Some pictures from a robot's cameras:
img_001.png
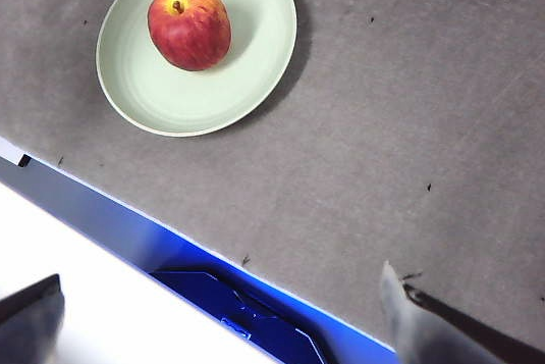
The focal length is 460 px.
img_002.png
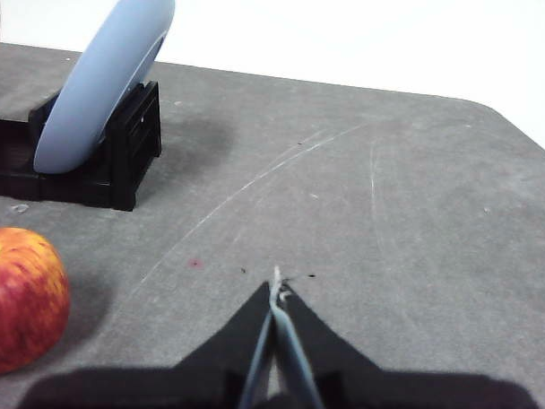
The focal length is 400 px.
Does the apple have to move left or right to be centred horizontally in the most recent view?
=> Right.
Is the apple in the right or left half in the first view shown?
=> Left.
